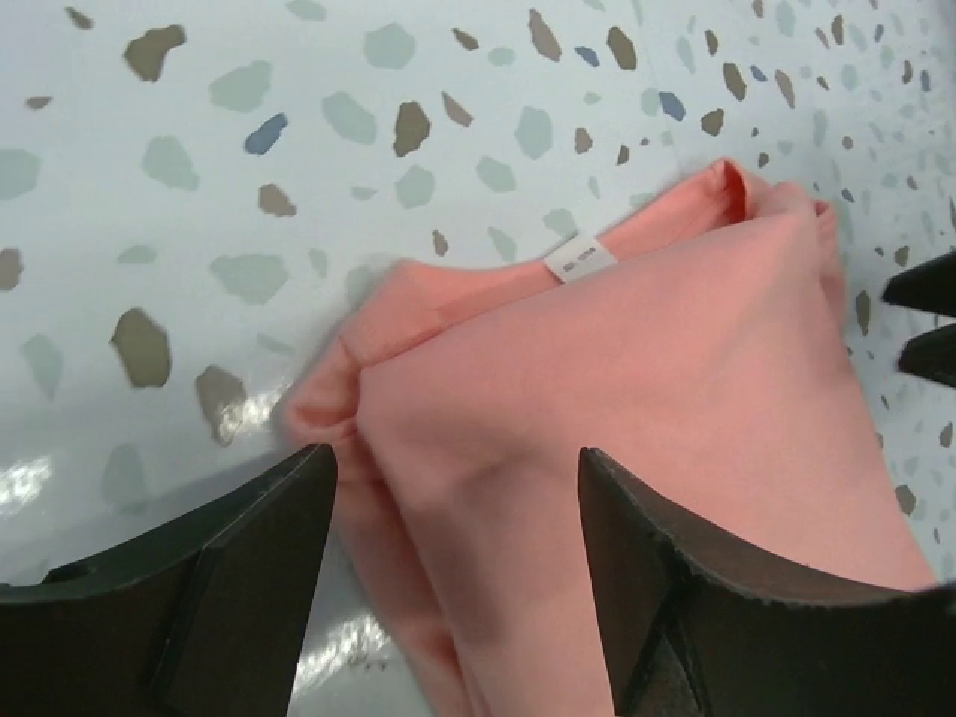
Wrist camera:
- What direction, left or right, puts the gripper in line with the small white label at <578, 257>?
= right
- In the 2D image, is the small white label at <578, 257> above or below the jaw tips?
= above
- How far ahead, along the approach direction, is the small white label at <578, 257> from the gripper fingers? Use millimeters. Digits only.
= 90
